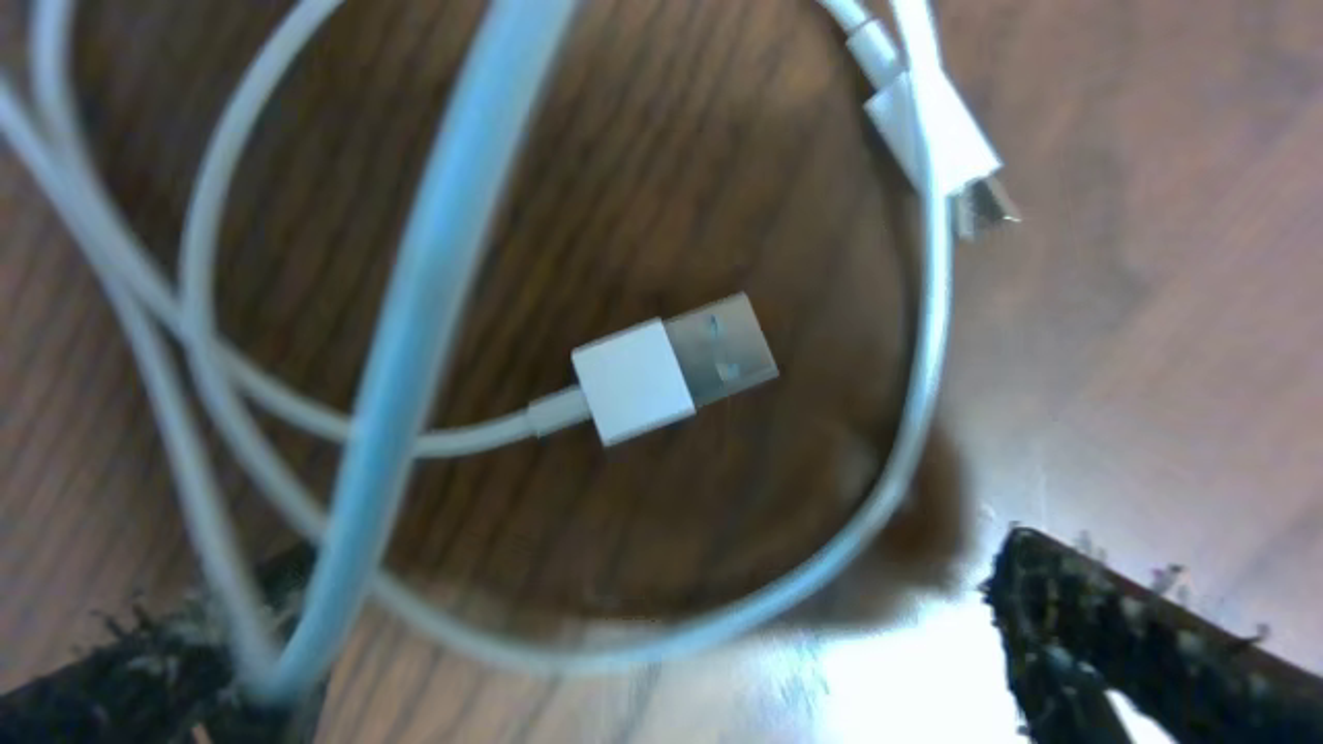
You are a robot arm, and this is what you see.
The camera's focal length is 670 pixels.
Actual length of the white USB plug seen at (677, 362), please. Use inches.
1.1 inches end to end.
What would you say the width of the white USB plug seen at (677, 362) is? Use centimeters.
I'd put it at 1.4 centimeters.
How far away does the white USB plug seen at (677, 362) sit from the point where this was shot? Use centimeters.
Approximately 9.4 centimeters.
